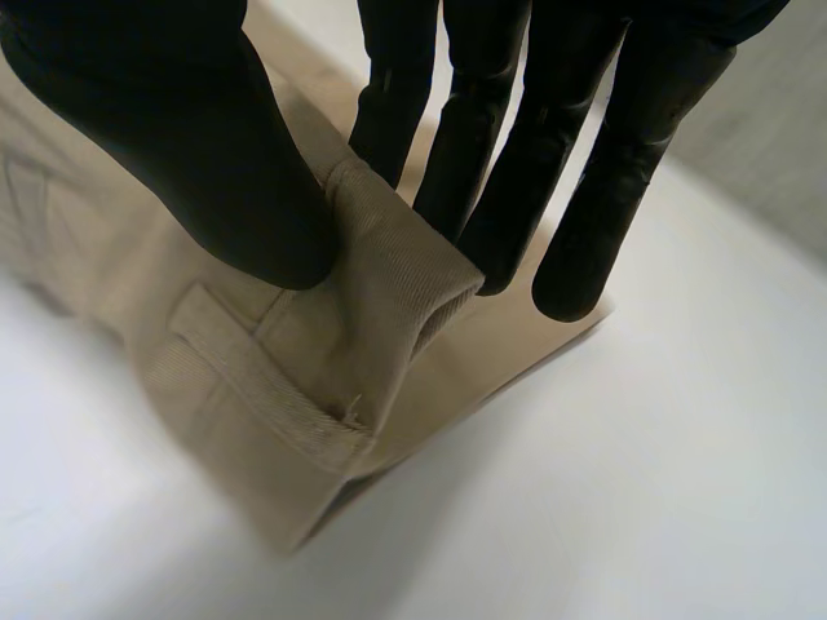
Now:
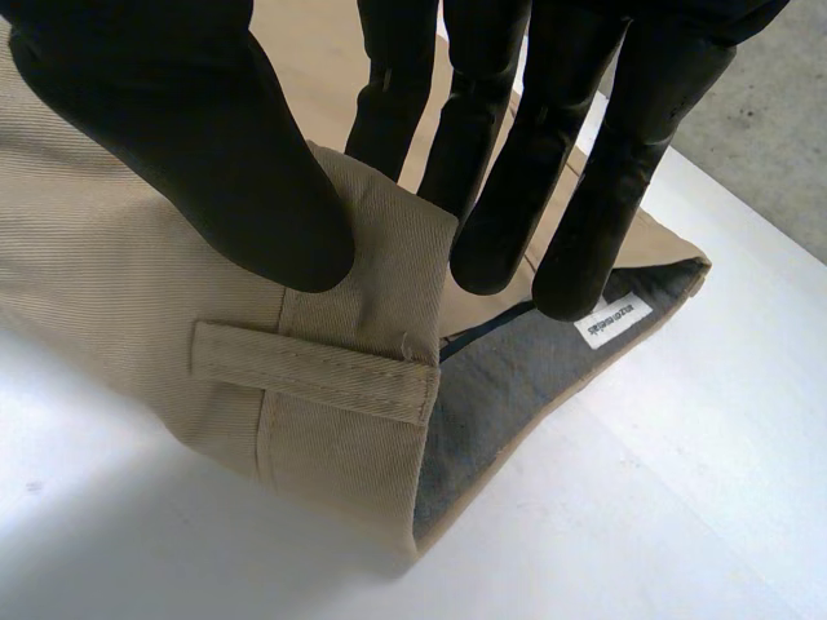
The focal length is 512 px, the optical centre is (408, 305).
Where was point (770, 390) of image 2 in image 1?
[726, 400]
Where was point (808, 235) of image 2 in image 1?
[804, 234]
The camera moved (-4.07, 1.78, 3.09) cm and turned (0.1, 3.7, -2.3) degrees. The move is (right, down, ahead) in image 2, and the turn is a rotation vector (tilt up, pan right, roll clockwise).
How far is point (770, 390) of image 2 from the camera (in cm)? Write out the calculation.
In image 1: (726, 400)
Lens distortion: small
Corrected for the turn = (726, 400) rotated by (-0.1, -3.7, 2.3) degrees = (678, 409)
Shift in x = 678 - 770 = -92 px
Pixels from centre = 678 - 408 = 270 px
Depth = (focal length * move right - pixels from centre * move ahead) / shift = (512 * (-4.07) - 270 * 3.09) / (-92) = (-2083.84 - 834.3) / (-92) = -2918.14 / (-92) = 31.7 cm
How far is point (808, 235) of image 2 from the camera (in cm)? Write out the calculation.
In image 1: (804, 234)
Lens distortion: small
Corrected for the turn = (804, 234) rotated by (-0.1, -3.7, 2.3) degrees = (756, 253)
Shift in x = 756 - 808 = -52 px
Pixels from centre = 756 - 408 = 348 px
Depth = (focal length * move right - pixels from centre * move ahead) / shift = (512 * (-4.07) - 348 * 3.09) / (-52) = (-2083.84 - 1075.32) / (-52) = -3159.16 / (-52) = 60.8 cm
